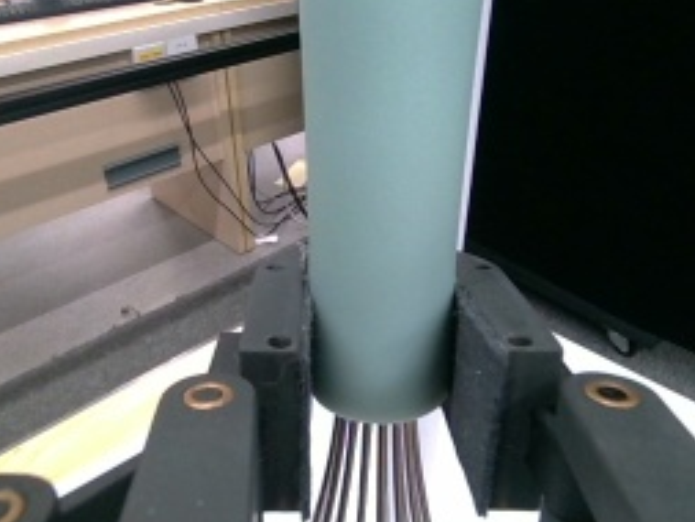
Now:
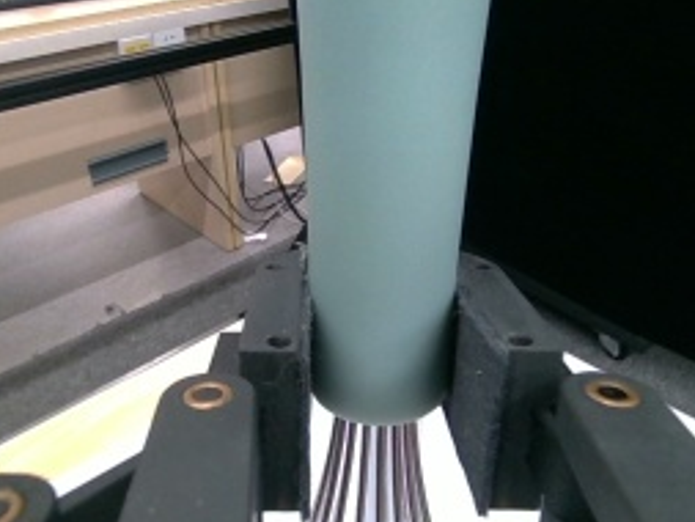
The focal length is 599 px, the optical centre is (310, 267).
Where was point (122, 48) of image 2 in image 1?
[136, 56]
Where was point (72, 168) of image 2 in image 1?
[88, 174]
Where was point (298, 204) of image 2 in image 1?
[307, 207]
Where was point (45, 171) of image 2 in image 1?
[62, 177]
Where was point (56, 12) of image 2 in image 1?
[70, 22]
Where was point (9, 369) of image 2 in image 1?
[28, 370]
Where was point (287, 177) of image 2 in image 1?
[297, 180]
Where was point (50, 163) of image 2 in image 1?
[67, 169]
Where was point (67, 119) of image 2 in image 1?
[83, 126]
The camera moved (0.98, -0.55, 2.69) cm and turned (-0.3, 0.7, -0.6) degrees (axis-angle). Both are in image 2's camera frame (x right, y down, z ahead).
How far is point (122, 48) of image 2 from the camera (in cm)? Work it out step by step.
Match in image 1: (136, 56)
Lens distortion: small
Without the rotation = (136, 56) rotated by (0.3, -0.7, 0.6) degrees = (130, 50)
Shift in x = 130 − 122 = 8 px, too small to triangulate
Estimated depth ≈ 130.5 cm
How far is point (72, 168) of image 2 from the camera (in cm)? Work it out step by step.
Match in image 1: (88, 174)
Lens distortion: small
Without the rotation = (88, 174) rotated by (0.3, -0.7, 0.6) degrees = (80, 168)
Shift in x = 80 − 72 = 8 px, too small to triangulate
Estimated depth ≈ 142.0 cm
